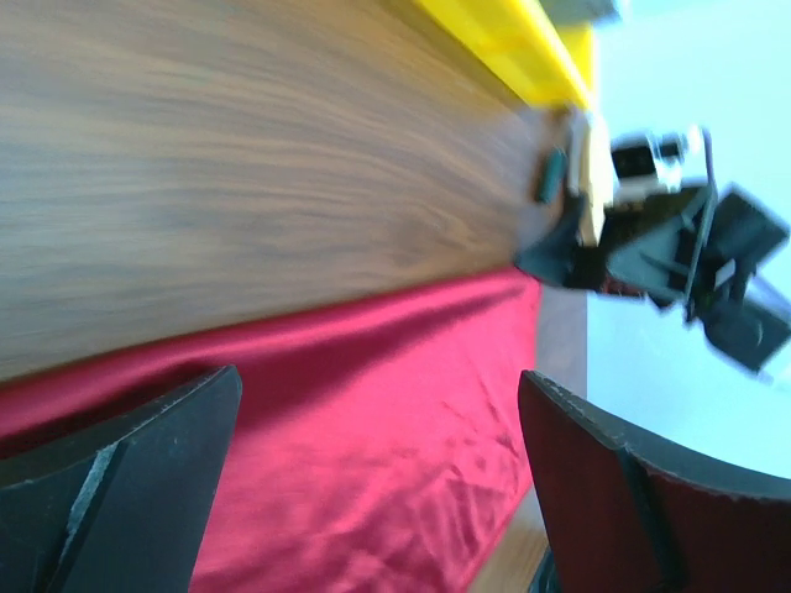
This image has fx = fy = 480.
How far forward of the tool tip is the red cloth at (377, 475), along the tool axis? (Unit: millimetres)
23 millimetres forward.
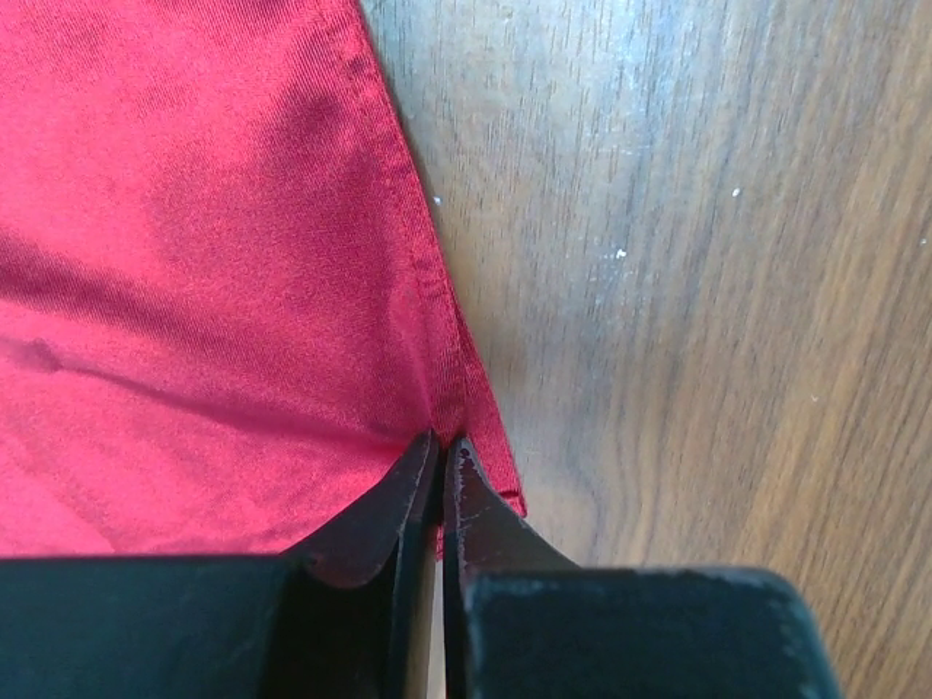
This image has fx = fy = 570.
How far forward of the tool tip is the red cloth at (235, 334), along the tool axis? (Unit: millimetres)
20 millimetres forward.
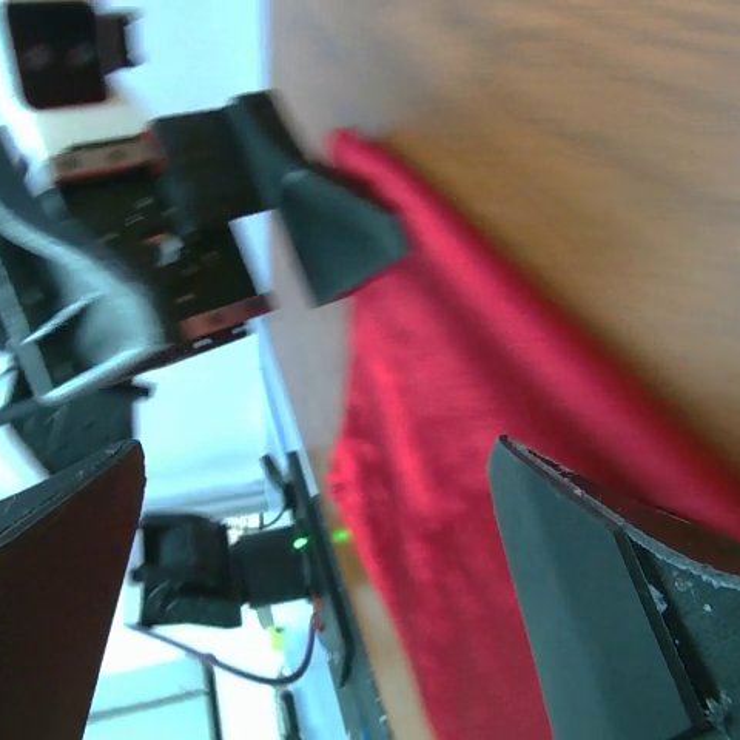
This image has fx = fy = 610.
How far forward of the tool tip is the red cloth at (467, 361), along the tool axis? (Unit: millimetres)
56 millimetres forward.
